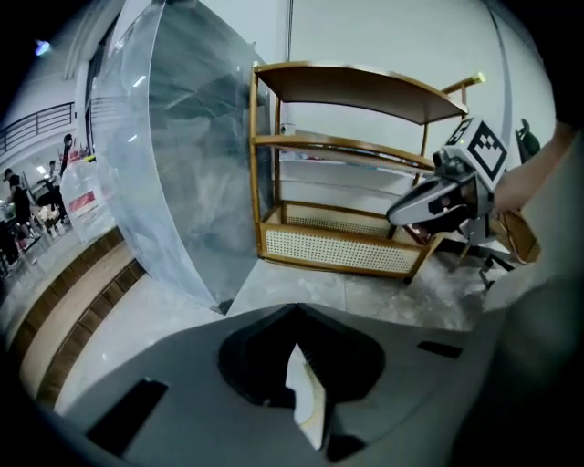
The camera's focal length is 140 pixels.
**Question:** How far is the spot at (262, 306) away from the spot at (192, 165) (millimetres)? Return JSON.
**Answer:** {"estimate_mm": 447}

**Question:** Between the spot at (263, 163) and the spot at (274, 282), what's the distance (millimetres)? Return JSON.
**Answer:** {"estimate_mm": 488}

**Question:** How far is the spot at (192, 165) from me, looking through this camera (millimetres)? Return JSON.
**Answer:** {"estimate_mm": 221}

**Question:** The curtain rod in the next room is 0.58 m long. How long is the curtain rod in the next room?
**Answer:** The curtain rod in the next room is 0.58 m long.

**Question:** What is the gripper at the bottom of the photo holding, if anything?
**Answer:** Nothing that can be seen

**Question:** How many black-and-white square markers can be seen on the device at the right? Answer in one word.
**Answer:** One

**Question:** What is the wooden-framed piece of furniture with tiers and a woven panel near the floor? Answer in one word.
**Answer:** Shelf

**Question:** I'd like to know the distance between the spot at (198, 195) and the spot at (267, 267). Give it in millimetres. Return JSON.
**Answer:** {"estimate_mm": 412}

